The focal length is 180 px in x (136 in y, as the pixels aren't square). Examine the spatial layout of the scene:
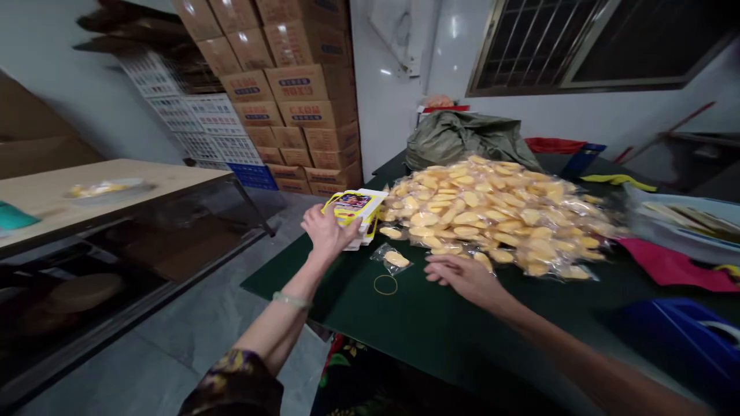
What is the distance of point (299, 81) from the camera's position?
50.63 inches

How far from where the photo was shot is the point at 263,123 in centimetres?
169.5

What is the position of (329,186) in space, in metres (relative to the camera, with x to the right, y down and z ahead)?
(-0.435, -0.280, 2.017)

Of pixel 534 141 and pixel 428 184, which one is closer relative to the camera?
pixel 428 184

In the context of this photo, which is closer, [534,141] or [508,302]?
[508,302]

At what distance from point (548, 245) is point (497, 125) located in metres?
0.69

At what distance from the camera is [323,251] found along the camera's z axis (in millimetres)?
296

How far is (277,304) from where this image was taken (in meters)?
0.26

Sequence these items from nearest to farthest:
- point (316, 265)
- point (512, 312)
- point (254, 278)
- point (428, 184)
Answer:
point (512, 312) < point (316, 265) < point (254, 278) < point (428, 184)

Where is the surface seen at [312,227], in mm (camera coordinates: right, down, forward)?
(-103, 54, 335)

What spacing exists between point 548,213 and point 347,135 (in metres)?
1.59

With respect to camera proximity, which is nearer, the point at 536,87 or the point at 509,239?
the point at 509,239

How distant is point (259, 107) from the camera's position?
158.1 cm

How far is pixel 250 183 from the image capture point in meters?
2.71

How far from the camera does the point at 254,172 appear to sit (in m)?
2.52

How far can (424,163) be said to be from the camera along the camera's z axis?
32.79 inches

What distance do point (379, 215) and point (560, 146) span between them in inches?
84.15

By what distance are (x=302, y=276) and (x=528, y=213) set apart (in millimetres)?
511

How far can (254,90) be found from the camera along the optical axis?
148.0 cm

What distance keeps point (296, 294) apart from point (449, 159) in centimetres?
77.0

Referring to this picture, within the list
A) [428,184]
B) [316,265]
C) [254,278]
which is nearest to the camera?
[316,265]

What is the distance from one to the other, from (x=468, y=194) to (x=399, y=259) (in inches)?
11.01

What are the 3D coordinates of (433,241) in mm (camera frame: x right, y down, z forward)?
(154, 113, 435)
